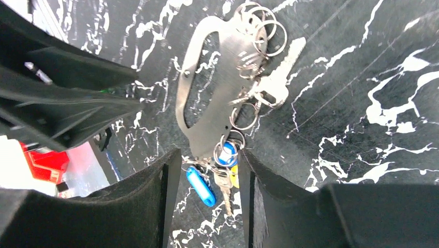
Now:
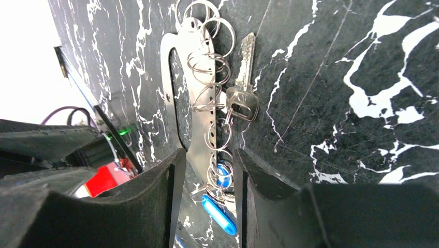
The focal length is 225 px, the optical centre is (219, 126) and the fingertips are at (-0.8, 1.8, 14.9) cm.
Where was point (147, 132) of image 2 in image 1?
[139, 97]
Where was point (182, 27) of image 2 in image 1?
[237, 19]
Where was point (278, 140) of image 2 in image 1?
[293, 129]
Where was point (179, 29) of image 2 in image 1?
[231, 17]
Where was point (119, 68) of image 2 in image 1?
[126, 26]
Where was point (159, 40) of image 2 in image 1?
[198, 14]
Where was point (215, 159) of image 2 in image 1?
[224, 139]
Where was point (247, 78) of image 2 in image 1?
[285, 73]
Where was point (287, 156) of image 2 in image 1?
[297, 143]
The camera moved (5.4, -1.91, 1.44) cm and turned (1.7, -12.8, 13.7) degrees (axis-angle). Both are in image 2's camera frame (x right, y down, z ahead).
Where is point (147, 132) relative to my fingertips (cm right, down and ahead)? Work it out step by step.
Same point in image 1: (139, 97)
Lens distortion: small
With the camera's turn undone = (139, 97) rotated by (-1.7, 12.8, -13.7) degrees = (188, 118)
Disparity in x = 188 − 147 = 41 px
Pixels from centre = 188 − 219 = -31 px
Depth = (focal length × move right − pixels from centre × move ahead) / disparity = (225 × 5.4 − (-31) × 1.44) / 41 = (1215 − (-44.64)) / 41 = 1259.64 / 41 = 30.7 cm
Right of the camera = (x − centre x) × depth / focal length = (147 − 219) × 30.7 / 225 = -9.8 cm
Down from the camera = (y − centre y) × depth / focal length = (132 − 126) × 30.7 / 225 = 0.8 cm
Offset = (right, down, depth) − fingertips = (-9.8, 0.8, 30.7) − (-0.8, 1.8, 14.9) = (-9.0, -1.0, 15.8) cm
Would the fingertips close on that exact spot? no
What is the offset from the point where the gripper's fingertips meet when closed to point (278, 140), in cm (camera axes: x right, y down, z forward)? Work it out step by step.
Same point in image 1: (293, 129)
Lens distortion: small
With the camera's turn undone = (293, 129) rotated by (-1.7, 12.8, -13.7) degrees = (353, 110)
Disparity in x = 353 − 278 = 75 px
Pixels from centre = 353 − 219 = 134 px
Depth = (focal length × move right − pixels from centre × move ahead) / disparity = (225 × 5.4 − 134 × 1.44) / 75 = (1215 − 192.96) / 75 = 1022.04 / 75 = 13.6 cm
Right of the camera = (x − centre x) × depth / focal length = (278 − 219) × 13.6 / 225 = 3.6 cm
Down from the camera = (y − centre y) × depth / focal length = (140 − 126) × 13.6 / 225 = 0.8 cm
Offset = (right, down, depth) − fingertips = (3.6, 0.8, 13.6) − (-0.8, 1.8, 14.9) = (4.4, -1.0, -1.3) cm
Would the fingertips close on that exact spot? maybe
